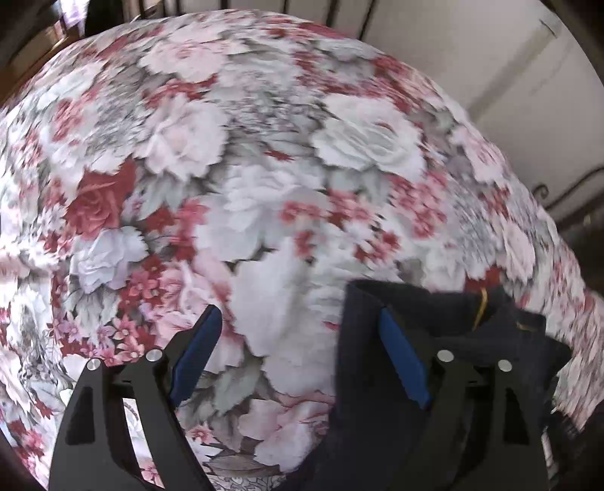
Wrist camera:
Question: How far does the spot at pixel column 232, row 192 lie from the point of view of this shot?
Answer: Approximately 14.0 centimeters.

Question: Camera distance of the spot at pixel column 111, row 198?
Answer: Around 12.7 centimeters.

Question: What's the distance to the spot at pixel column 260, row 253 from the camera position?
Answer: Roughly 13.7 centimeters.

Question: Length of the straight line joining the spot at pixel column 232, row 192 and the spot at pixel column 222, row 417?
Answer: 14.5 centimeters or so.

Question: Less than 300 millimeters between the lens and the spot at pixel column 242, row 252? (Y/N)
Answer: Y

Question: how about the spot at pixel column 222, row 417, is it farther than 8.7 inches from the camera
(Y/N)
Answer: N

